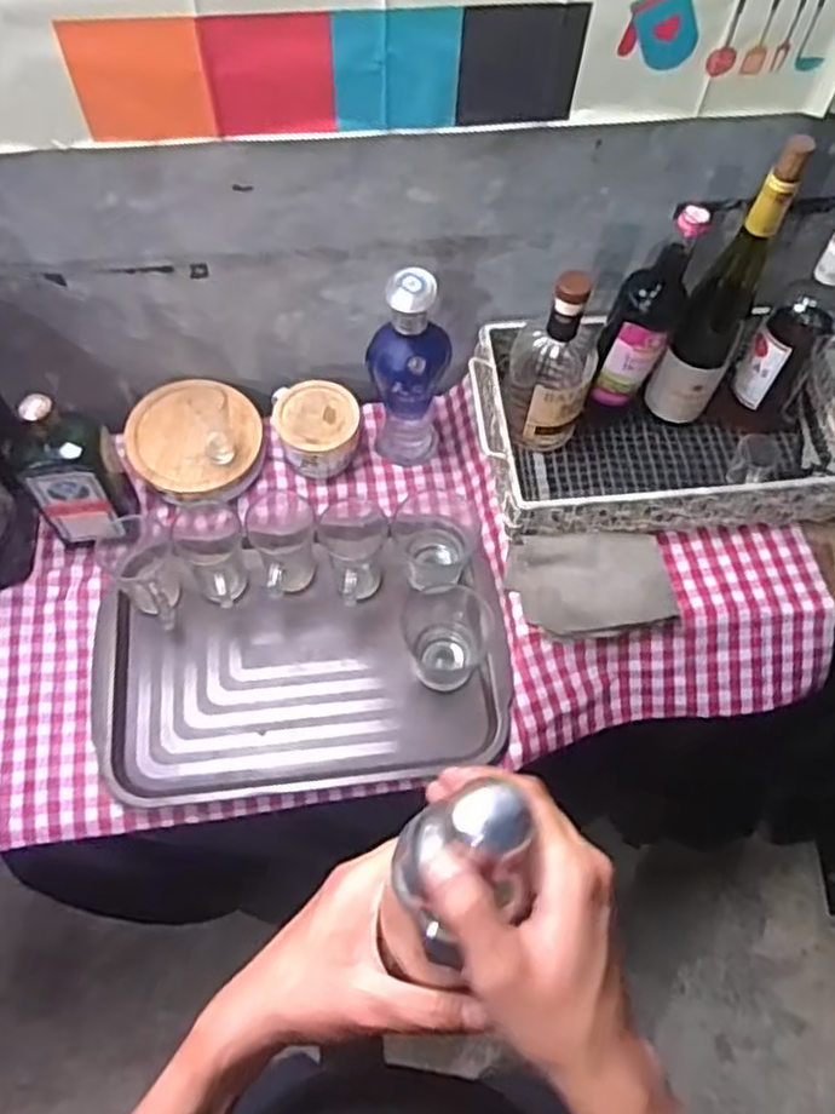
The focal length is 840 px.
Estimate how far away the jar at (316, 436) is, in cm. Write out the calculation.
Edge pixels: (316, 379), (316, 481)
Actual size ≈ 11.9 cm
Size in the image = 481 - 379 = 102 px
Distance from the camera = focal length · actual size / size in the image = 840 · 11.9 / 102 = 98.0 cm
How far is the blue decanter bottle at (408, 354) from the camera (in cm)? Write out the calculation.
Edge pixels: (408, 266), (408, 467)
Actual size ≈ 21.8 cm
Size in the image = 467 - 266 = 201 px
Distance from the camera = focal length · actual size / size in the image = 840 · 21.8 / 201 = 91.1 cm
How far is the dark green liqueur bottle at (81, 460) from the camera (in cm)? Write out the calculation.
Edge pixels: (24, 397), (118, 538)
Actual size ≈ 17.4 cm
Size in the image = √((118 - 24)² + (538 - 397)²) = 169 px
Distance from the camera = focal length · actual size / size in the image = 840 · 17.4 / 169 = 86.5 cm
